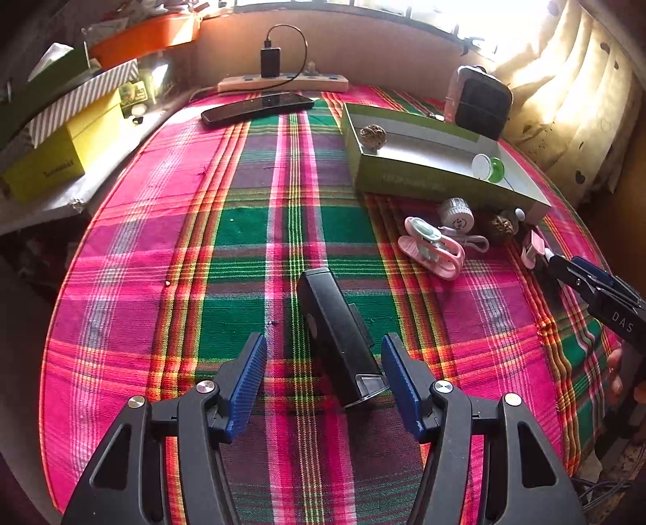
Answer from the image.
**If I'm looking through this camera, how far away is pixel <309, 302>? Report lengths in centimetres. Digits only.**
12.2

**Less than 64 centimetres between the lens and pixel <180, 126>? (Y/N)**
Y

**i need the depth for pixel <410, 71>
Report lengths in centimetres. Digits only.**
44.0

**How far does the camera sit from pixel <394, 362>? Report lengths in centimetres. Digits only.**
9.3

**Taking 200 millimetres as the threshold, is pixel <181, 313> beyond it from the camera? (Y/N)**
N

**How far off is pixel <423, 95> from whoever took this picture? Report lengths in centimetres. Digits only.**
49.0

